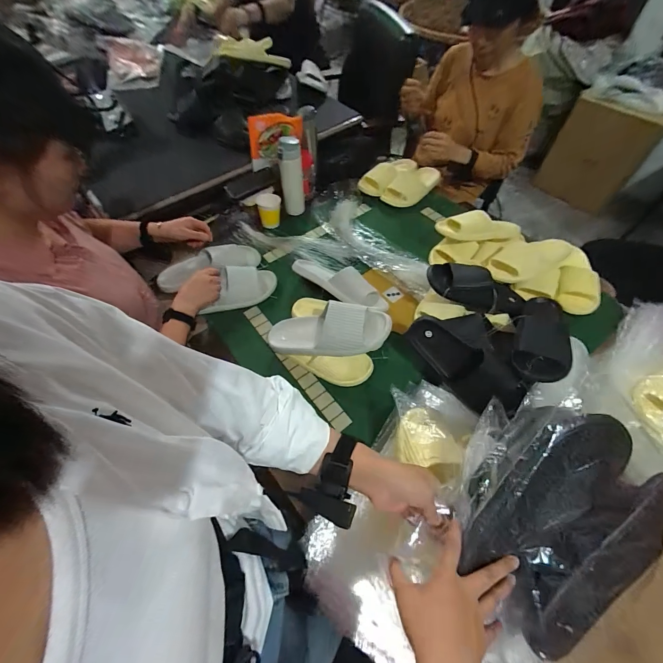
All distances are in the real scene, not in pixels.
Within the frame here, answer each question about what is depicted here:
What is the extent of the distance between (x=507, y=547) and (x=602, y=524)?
0.361ft

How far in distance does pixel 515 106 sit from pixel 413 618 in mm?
1275

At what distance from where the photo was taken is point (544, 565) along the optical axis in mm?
386

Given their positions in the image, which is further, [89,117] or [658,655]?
[658,655]

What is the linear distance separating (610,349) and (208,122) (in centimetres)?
128.6

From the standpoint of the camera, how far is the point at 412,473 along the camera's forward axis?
41.5 centimetres

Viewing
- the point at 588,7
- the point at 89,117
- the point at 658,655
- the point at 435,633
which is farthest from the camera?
the point at 588,7

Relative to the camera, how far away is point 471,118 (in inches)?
40.55

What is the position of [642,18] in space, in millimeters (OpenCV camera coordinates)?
(1296, -1308, 1385)

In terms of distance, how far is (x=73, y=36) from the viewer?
126.7cm

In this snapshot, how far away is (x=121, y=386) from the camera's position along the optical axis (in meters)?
0.22

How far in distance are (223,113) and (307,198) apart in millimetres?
388

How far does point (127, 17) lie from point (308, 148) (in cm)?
116.2

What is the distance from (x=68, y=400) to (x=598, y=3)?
7.935ft

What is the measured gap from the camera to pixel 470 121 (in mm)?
1037

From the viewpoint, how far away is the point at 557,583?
383 mm

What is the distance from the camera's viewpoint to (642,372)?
2.216 ft

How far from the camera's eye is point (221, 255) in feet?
2.84

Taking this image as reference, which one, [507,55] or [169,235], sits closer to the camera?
[169,235]

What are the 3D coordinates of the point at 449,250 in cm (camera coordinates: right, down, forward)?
(31.8, -22.0, 89.8)

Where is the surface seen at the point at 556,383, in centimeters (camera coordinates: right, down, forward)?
(39.8, 9.1, 58.6)

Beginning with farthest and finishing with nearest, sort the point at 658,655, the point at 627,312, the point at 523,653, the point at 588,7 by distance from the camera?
the point at 588,7 → the point at 627,312 → the point at 658,655 → the point at 523,653

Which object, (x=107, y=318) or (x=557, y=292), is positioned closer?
(x=107, y=318)
